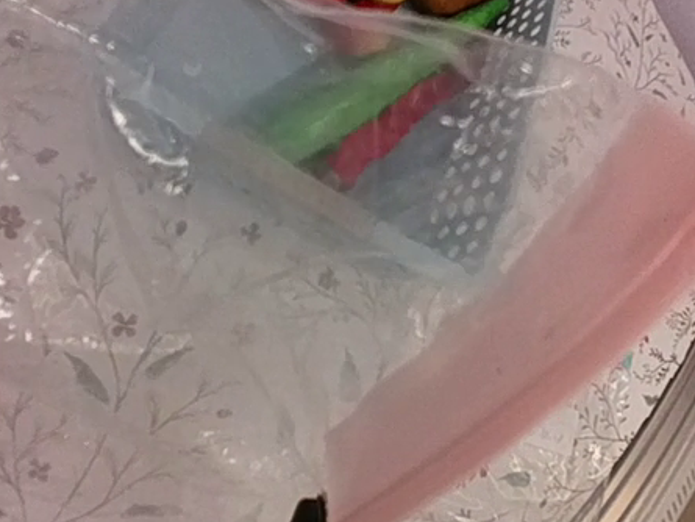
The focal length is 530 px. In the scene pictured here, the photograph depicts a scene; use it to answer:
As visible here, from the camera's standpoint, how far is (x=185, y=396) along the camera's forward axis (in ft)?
0.840

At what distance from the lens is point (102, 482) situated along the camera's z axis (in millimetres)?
231

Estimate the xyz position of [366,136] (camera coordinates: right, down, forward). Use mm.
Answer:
(11, -72, 303)

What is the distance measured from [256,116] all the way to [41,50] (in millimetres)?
129

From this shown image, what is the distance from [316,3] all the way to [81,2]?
0.448 ft

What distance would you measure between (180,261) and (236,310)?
3.9 centimetres

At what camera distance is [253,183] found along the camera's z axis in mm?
282

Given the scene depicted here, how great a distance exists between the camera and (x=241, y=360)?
272 mm

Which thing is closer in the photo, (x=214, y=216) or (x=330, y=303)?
(x=214, y=216)

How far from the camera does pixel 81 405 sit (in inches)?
9.16

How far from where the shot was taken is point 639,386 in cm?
41.3

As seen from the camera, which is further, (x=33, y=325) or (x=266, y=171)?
(x=266, y=171)

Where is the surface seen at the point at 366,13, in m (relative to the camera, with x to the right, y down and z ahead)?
(0.012, -0.147, 0.294)

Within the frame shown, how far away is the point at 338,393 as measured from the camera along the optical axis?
0.953 ft

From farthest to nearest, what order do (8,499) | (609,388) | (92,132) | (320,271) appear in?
(609,388)
(320,271)
(92,132)
(8,499)

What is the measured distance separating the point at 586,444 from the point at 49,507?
370mm

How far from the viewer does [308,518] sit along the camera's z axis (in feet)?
0.272
